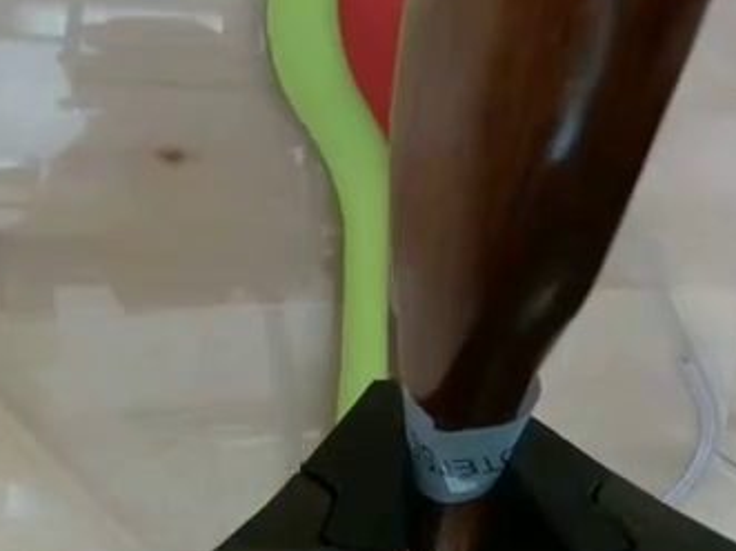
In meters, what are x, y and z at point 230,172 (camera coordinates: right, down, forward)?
(-0.030, -0.022, 0.154)

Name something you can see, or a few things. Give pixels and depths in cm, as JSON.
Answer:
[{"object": "green spatula", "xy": [321, 96], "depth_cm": 14.9}, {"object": "brown wooden spoon", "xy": [536, 138], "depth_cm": 5.9}]

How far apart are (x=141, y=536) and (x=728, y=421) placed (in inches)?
6.58

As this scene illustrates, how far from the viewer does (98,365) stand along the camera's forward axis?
15.7cm

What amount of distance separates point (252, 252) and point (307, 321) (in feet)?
0.069

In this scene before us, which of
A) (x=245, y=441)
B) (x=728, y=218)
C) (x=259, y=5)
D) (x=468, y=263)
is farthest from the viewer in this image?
(x=728, y=218)

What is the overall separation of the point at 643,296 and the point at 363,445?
0.134 m

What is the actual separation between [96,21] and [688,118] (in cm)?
14.1

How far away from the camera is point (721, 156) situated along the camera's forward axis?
0.189 m

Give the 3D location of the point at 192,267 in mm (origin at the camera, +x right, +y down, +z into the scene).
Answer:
(-38, -2, 157)

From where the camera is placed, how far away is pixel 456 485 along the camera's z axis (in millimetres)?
78

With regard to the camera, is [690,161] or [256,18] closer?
[256,18]

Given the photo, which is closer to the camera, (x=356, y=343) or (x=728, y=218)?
(x=356, y=343)

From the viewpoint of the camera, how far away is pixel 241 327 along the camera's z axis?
6.44 inches

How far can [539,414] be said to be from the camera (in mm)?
193

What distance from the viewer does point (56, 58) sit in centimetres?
13.9

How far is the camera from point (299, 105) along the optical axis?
150mm

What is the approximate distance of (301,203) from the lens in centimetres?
16.0
